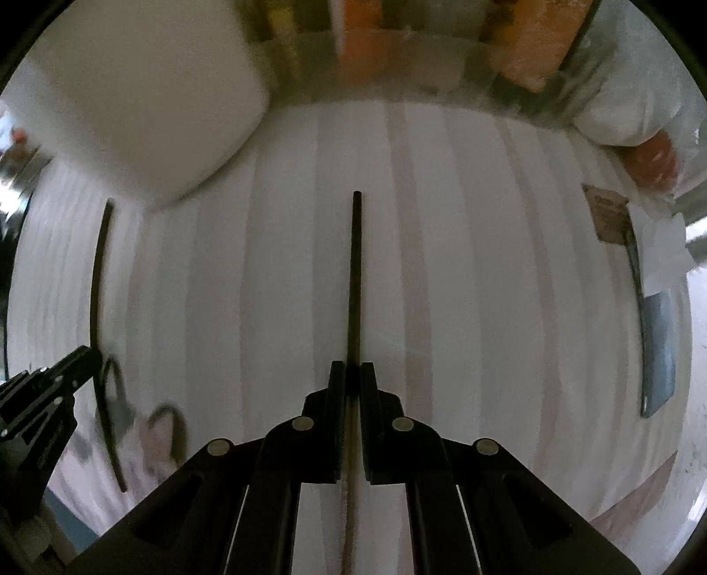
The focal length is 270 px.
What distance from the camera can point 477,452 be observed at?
0.065 metres

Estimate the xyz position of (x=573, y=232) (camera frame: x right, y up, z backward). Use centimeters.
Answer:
(12.7, 3.9, -11.8)

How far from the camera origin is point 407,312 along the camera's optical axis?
0.120 m

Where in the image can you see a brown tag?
[611,218]

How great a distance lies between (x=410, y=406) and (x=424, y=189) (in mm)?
103

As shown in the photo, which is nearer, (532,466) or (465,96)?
(532,466)

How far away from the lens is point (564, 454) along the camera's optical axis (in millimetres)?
107

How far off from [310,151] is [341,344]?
0.332ft

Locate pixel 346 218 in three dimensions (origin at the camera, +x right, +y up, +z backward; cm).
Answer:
(-0.4, 3.8, -12.6)

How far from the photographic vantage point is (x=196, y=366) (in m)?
0.123

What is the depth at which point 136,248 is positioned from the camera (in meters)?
0.133

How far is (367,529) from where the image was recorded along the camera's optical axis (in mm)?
108

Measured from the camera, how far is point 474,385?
0.115m

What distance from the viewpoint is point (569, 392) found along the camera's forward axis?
111 millimetres

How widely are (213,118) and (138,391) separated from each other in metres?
0.176

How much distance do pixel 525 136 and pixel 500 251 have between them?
86mm
